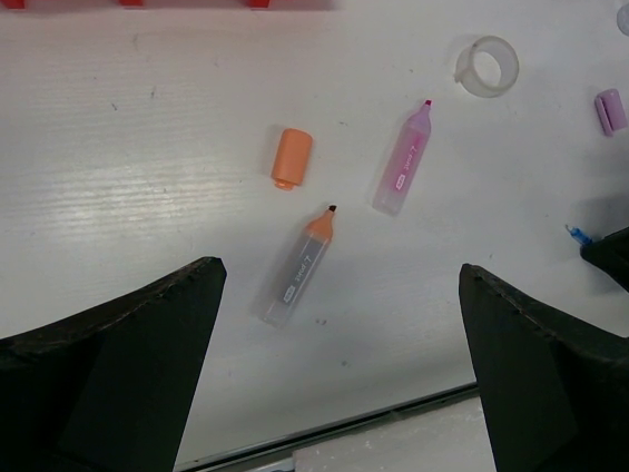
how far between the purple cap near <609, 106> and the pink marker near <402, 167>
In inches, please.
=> 8.9
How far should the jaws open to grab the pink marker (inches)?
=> 0.9
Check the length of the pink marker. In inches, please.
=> 4.0
